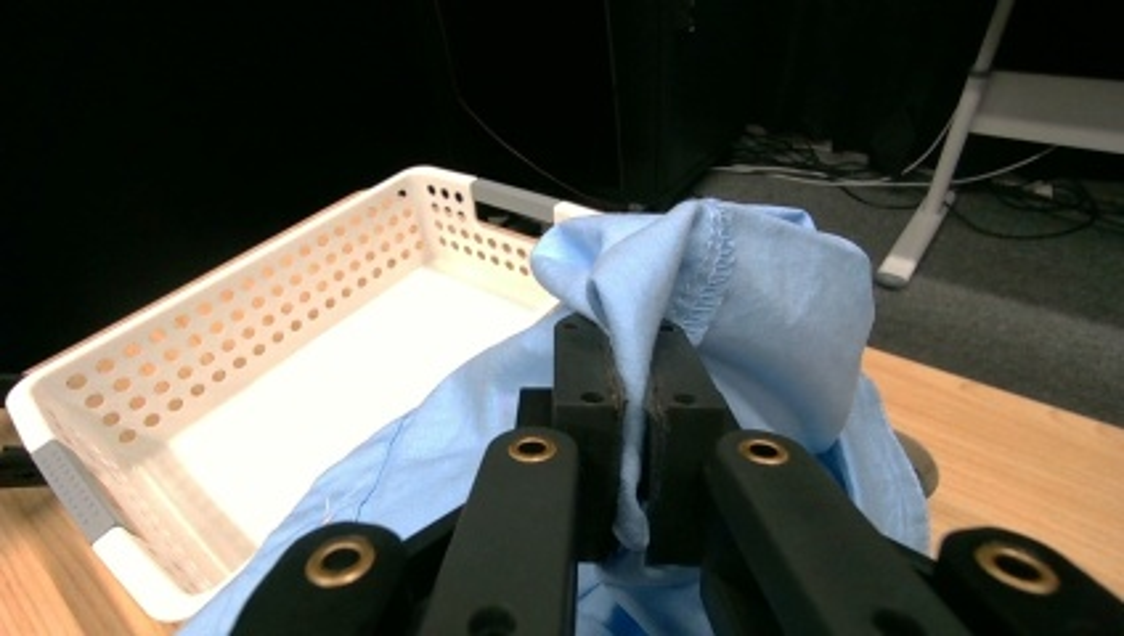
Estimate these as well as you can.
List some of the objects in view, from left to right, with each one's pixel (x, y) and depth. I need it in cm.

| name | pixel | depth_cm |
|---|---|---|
| white plastic basket | [178, 435] | 36.5 |
| white metal table leg | [902, 261] | 137.9 |

